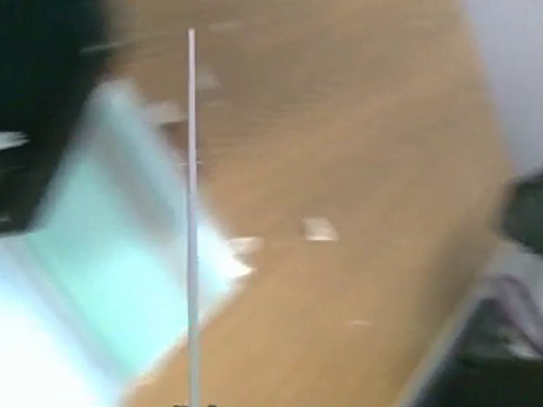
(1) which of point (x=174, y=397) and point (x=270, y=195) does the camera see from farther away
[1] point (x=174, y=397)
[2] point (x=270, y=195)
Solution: 2
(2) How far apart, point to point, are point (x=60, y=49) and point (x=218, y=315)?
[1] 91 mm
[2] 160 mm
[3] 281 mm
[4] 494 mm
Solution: 2
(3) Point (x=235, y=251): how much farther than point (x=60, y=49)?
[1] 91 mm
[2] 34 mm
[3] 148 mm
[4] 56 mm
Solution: 3
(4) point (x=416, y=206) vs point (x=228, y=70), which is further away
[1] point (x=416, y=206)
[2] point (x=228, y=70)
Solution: 1
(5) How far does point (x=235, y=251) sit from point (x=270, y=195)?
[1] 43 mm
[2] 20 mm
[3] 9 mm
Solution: 1
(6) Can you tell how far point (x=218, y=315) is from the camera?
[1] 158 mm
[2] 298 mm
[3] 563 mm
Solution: 2
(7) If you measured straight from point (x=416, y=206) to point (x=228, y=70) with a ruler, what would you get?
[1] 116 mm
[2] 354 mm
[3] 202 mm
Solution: 3
